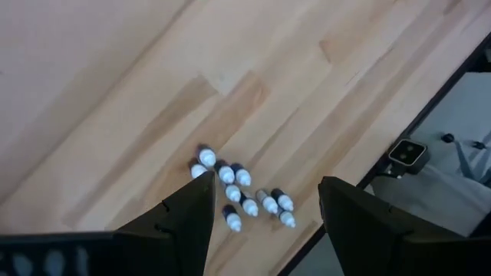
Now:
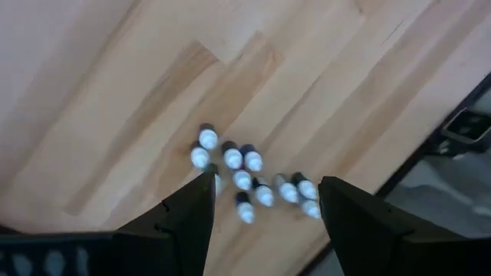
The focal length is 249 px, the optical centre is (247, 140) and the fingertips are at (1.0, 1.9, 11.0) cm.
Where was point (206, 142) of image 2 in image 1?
[207, 159]
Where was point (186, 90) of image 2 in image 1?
[189, 115]
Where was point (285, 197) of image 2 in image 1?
[267, 208]
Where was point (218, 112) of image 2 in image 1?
[215, 134]
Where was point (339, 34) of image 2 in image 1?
[313, 76]
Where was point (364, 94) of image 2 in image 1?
[330, 124]
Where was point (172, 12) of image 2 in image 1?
[182, 51]
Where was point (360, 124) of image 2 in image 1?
[327, 148]
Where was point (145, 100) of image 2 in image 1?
[153, 121]
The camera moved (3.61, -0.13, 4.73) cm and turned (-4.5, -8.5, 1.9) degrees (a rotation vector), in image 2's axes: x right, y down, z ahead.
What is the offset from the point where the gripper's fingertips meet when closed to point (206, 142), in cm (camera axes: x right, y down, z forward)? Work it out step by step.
Same point in image 1: (207, 159)
Lens distortion: small
With the camera's turn undone = (207, 159) rotated by (4.5, 8.5, -1.9) degrees = (245, 140)
Shift in x = 245 - 206 = 39 px
Pixels from centre = 245 - 247 = -2 px
Depth = (focal length · move right - pixels from centre · move ahead) / shift = (249 · 3.61 - (-2) · 4.73) / 39 = (898.89 - (-9.46)) / 39 = 908.35 / 39 = 23.3 cm
Right of the camera = (x - centre x) · depth / focal length = (206 - 247) · 23.3 / 249 = -3.8 cm
Down from the camera = (y - centre y) · depth / focal length = (142 - 140) · 23.3 / 249 = 0.2 cm
From the fingertips = (right, down, depth) - fingertips = (-3.8, 0.2, 23.3) - (1.0, 1.9, 11.0) = (-4.8, -1.7, 12.3) cm
Would closing now pinch that exact spot? no
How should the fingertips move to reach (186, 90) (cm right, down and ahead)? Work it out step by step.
Same point in image 1: (189, 115)
Lens distortion: small
With the camera's turn undone = (189, 115) rotated by (4.5, 8.5, -1.9) degrees = (225, 97)
Shift in x = 225 - 186 = 39 px
Pixels from centre = 225 - 247 = -22 px
Depth = (focal length · move right - pixels from centre · move ahead) / shift = (249 · 3.61 - (-22) · 4.73) / 39 = (898.89 - (-104.06)) / 39 = 1002.95 / 39 = 25.7 cm
Right of the camera = (x - centre x) · depth / focal length = (186 - 247) · 25.7 / 249 = -6.3 cm
Down from the camera = (y - centre y) · depth / focal length = (90 - 140) · 25.7 / 249 = -5.2 cm
From the fingertips = (right, down, depth) - fingertips = (-6.3, -5.2, 25.7) - (1.0, 1.9, 11.0) = (-7.3, -7.1, 14.7) cm
Would closing now pinch that exact spot? no
